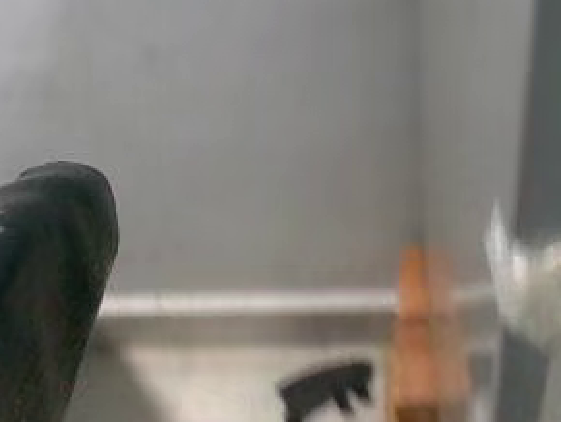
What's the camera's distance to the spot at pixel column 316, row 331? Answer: Around 96 cm.
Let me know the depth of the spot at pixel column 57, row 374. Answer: Close to 8 cm.
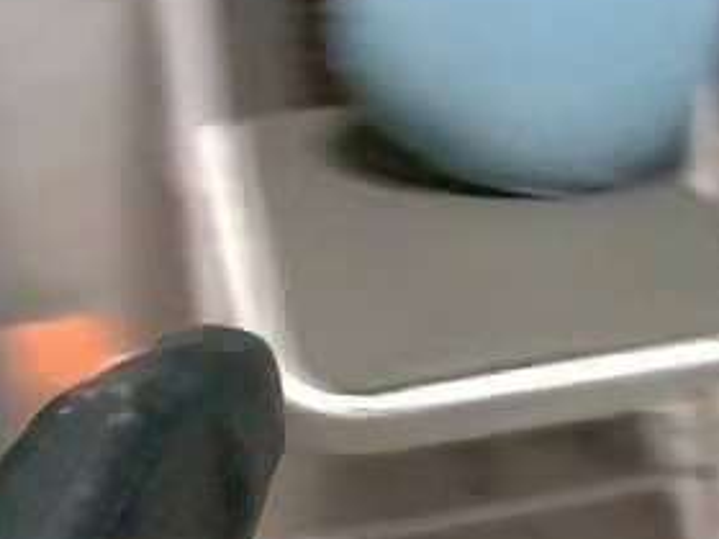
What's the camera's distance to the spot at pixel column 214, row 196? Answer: Around 80 cm.
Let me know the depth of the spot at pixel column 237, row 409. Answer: Close to 9 cm.
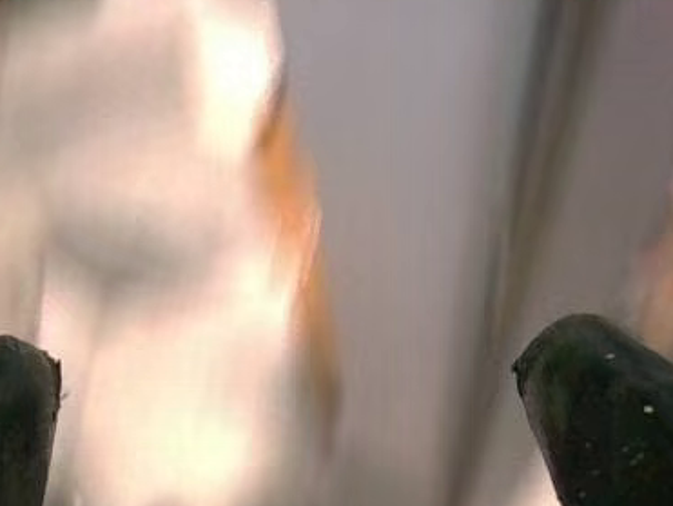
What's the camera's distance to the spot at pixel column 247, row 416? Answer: Around 90 cm.
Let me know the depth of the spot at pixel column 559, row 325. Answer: Close to 10 cm.
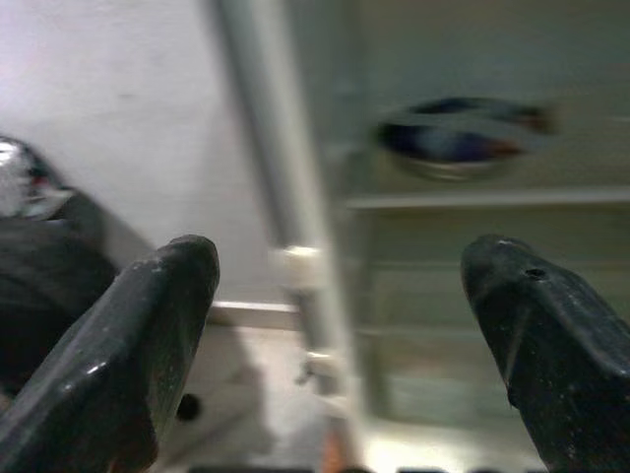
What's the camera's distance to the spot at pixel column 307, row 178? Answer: Around 27 cm.
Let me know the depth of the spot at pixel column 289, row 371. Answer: Close to 95 cm.
